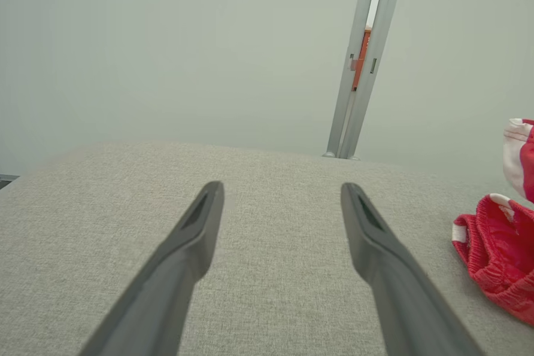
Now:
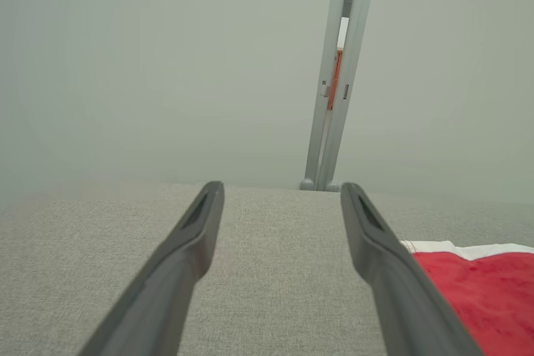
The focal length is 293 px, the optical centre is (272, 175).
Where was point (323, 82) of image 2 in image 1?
[351, 56]
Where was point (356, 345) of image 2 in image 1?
hidden
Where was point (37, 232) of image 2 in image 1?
[89, 175]
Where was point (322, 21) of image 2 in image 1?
out of view
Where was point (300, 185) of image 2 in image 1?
[323, 155]
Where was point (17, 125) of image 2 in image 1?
[57, 88]
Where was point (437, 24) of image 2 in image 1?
[470, 2]
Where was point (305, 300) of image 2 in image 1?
[328, 241]
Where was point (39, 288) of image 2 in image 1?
[97, 218]
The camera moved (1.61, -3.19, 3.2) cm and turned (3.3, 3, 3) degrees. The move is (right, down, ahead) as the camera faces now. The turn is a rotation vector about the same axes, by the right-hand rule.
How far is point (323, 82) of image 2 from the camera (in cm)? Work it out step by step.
Match in image 1: (351, 56)
Lens distortion: small
Corrected for the turn = (351, 56) rotated by (-3.3, -3, -3) degrees = (328, 73)
Shift in y = 73 − 82 = -9 px, too small to triangulate
Estimated depth ≈ 71.2 cm
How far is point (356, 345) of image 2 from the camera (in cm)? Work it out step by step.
Match in image 1: hidden, so can't triangulate
Estimated depth ≈ 23.5 cm
